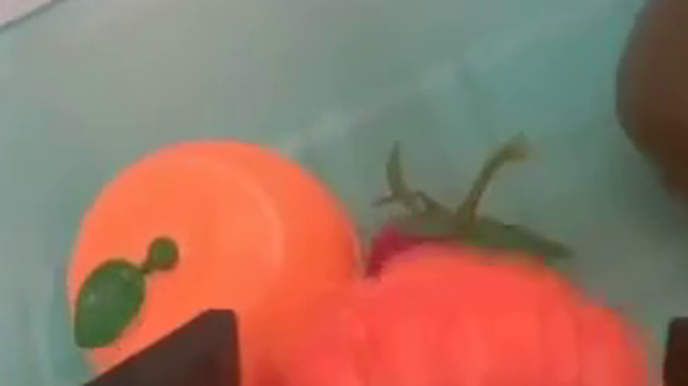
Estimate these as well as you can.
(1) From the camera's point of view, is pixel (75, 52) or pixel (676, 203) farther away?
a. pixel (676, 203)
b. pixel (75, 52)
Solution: b
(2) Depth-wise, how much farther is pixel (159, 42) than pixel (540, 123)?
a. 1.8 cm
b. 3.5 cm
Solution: b
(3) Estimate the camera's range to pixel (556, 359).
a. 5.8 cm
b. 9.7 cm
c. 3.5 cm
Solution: b
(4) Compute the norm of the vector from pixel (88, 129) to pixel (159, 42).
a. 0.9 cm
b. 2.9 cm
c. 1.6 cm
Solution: b
